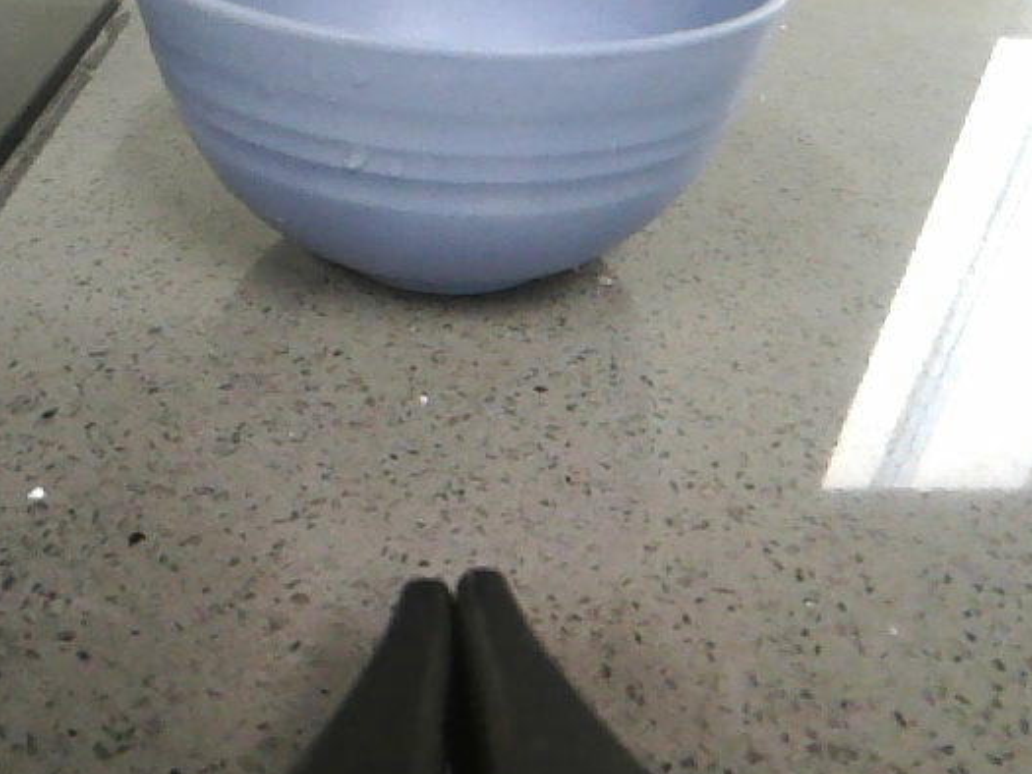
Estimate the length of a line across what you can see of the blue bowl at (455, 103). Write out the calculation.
True size: about 11.4 cm
Opposite edges: (181, 113), (728, 113)
Size in pixels = 728 - 181 = 547 px
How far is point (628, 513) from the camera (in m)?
0.183
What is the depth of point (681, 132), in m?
0.193
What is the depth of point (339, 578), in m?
0.165
